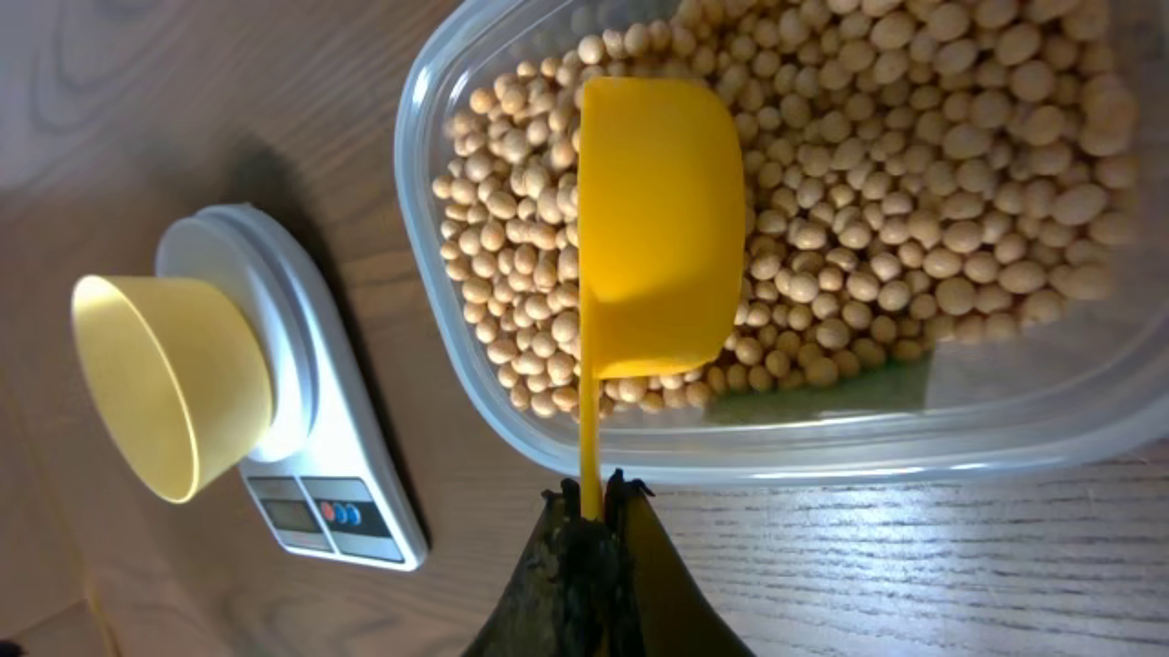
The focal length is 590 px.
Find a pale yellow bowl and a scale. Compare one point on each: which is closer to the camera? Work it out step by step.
Pale yellow bowl: pixel (168, 347), depth ≈ 25.4 cm
Scale: pixel (318, 473), depth ≈ 33.2 cm
Depths: 25.4 < 33.2
Closer: pale yellow bowl
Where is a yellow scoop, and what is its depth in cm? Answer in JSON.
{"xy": [660, 176], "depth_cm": 10.6}
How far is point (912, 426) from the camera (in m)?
0.11
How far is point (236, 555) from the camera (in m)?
0.50
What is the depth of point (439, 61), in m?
0.14
